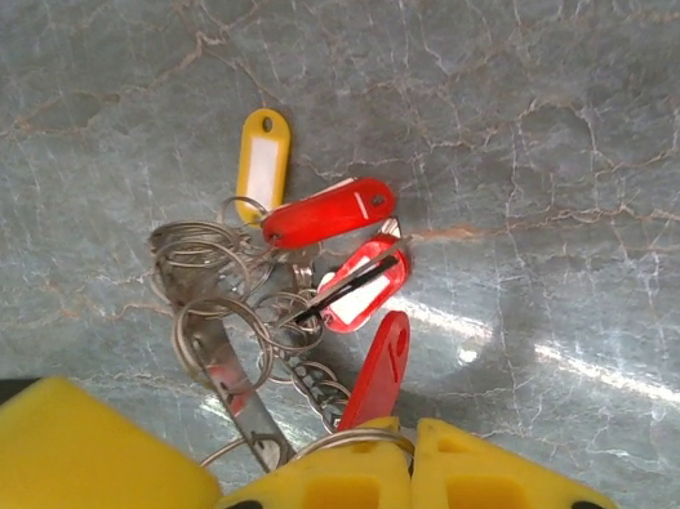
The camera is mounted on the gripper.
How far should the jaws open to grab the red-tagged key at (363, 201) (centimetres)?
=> ~1.7 cm
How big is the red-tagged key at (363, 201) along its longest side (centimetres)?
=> ~5.2 cm
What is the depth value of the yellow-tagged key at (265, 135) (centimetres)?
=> ~19.9 cm
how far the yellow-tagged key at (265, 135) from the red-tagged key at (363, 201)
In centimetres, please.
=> ~5.2 cm
